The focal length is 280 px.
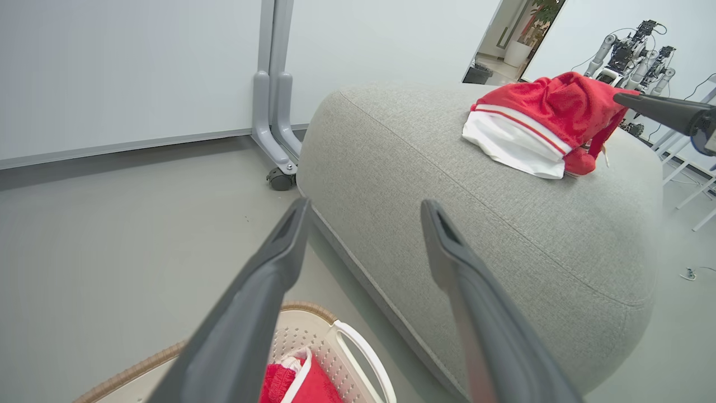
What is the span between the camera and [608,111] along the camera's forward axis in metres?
0.294

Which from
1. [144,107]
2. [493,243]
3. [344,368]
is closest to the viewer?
[493,243]

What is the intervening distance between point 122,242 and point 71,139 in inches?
9.18

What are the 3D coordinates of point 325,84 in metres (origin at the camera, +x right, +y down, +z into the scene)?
(-0.095, -0.325, 0.821)

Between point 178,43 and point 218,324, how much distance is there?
66.0cm

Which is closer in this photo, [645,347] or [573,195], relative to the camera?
[573,195]

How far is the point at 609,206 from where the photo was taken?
0.337 meters

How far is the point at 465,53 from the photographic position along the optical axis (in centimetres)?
117.3

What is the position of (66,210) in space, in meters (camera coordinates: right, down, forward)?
(-0.564, 0.034, 0.501)

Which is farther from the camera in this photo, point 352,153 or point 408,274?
point 352,153

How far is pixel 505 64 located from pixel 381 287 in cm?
476.9

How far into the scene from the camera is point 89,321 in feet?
1.257

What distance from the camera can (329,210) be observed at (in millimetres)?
480

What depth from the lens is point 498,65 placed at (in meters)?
3.876

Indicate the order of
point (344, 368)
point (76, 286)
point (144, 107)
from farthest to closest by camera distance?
point (144, 107), point (76, 286), point (344, 368)

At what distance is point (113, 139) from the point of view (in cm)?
55.5

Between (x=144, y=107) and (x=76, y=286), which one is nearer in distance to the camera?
(x=76, y=286)

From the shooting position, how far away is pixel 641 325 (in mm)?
254

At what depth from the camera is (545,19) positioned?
145.03 inches

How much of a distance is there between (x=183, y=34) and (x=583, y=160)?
0.703 meters

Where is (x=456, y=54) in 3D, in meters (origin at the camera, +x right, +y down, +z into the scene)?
(0.417, -0.582, 1.141)

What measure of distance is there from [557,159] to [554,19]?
12.845ft

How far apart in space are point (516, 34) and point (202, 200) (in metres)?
4.976
